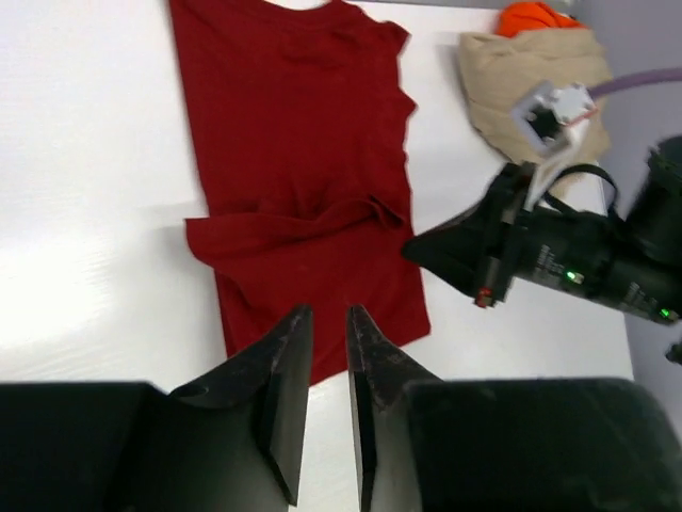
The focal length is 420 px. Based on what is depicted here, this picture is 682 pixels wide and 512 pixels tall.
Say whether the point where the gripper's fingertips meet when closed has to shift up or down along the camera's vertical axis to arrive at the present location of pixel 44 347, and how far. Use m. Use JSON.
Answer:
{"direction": "down", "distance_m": 0.052}

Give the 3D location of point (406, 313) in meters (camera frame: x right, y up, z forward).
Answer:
(0.071, -0.058, 0.475)

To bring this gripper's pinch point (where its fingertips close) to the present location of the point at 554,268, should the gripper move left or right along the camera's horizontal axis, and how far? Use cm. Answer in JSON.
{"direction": "right", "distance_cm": 15.1}

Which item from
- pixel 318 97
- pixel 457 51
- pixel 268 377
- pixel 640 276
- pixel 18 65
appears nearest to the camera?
pixel 268 377

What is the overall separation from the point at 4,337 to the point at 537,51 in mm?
624

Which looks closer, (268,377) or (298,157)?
(268,377)

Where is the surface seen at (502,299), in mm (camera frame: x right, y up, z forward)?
(119, -28, 312)

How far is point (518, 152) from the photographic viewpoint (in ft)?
1.82

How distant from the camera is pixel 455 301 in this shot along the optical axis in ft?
1.74

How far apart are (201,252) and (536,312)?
1.565 feet

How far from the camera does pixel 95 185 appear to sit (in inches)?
13.81

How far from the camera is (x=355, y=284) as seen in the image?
443mm

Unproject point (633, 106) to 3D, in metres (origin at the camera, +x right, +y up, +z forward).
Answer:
(0.449, 0.242, 0.640)

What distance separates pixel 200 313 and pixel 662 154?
361 millimetres

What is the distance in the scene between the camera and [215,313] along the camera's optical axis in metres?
0.39

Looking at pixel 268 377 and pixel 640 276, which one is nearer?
pixel 268 377

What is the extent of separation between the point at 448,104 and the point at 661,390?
61.9 centimetres

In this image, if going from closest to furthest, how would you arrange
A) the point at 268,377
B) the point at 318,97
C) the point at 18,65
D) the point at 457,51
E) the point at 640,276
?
the point at 268,377, the point at 640,276, the point at 18,65, the point at 318,97, the point at 457,51

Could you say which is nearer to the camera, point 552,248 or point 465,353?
point 465,353

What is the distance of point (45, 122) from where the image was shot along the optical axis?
33.6cm

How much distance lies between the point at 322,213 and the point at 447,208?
19.1 cm

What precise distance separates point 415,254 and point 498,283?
8.4cm

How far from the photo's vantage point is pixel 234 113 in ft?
1.32

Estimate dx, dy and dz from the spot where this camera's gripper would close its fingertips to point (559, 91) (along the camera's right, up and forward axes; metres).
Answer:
(0.136, 0.119, 0.099)

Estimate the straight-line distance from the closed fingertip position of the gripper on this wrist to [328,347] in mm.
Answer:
284

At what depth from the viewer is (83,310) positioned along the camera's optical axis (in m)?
0.34

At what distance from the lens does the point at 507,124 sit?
0.53 metres
